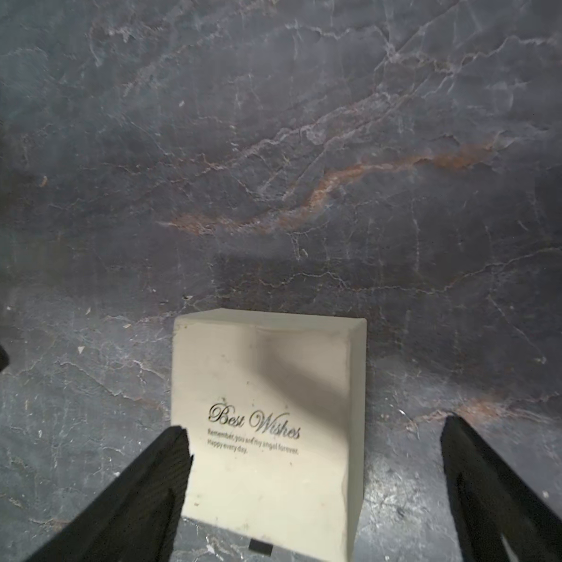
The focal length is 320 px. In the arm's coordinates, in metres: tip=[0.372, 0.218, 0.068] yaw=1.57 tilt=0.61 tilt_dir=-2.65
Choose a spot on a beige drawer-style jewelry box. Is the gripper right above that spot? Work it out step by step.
Beige drawer-style jewelry box: pixel (265, 413)
Where the gripper would land: (329, 425)
Error right in the image ≈ -0.025 m
Error up in the image ≈ 0.001 m
Image right, in the arm's axes = (cos(yaw), sin(yaw)) = (cos(1.57), sin(1.57)) = (0.001, 1.000)
Image up, in the arm's axes = (-sin(yaw), cos(yaw)) = (-1.000, 0.001)
Move = error right × image right + error up × image up = -0.025 × (0.001, 1.000) + 0.001 × (-1.000, 0.001) = (-0.001, -0.025) m
New position = tip + move = (0.372, 0.218) + (-0.001, -0.025) = (0.371, 0.193) m
Length of the move = √((-0.001)² + (-0.025)²) = 0.025 m
Lined up (within 0.02 m)? 0.025 ≥ 0.02, so no
